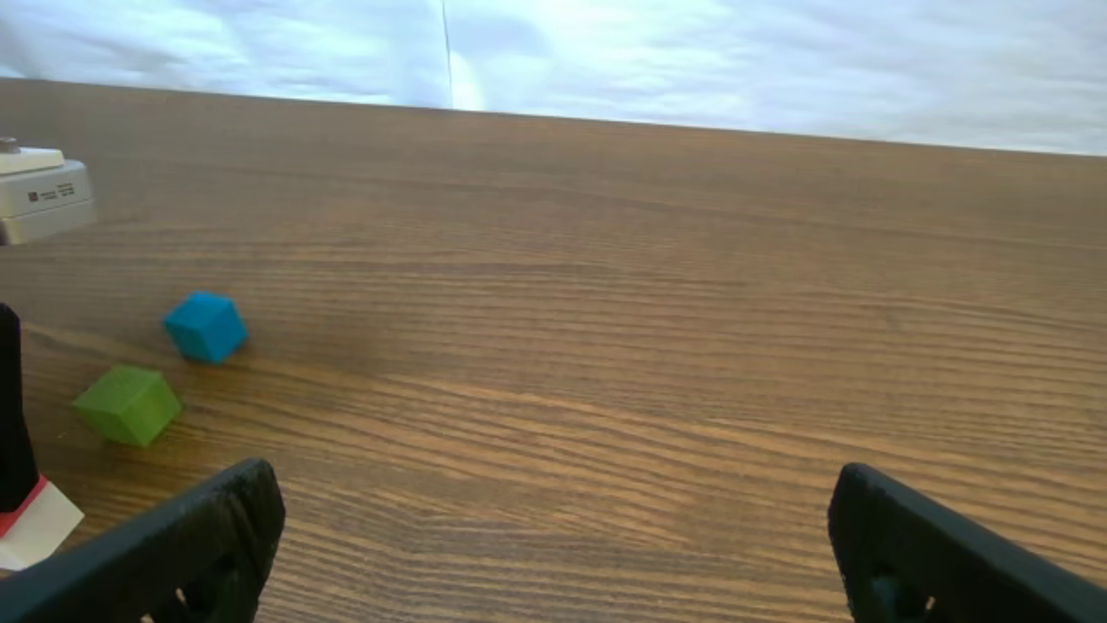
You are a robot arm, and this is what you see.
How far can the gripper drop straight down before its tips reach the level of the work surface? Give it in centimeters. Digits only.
13.9
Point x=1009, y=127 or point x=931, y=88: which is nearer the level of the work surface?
point x=1009, y=127
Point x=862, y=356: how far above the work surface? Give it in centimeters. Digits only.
0.0
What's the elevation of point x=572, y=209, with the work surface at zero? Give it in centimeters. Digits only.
0.0
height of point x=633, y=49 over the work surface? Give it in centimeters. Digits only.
6.9
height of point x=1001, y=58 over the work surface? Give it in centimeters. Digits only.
8.0
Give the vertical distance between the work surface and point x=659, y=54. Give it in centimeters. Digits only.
6.7
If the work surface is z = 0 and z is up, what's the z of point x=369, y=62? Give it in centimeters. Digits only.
4.2
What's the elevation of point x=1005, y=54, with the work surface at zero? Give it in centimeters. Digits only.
8.4
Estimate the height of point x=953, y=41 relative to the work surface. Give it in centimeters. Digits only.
9.2
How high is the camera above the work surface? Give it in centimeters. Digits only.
22.7
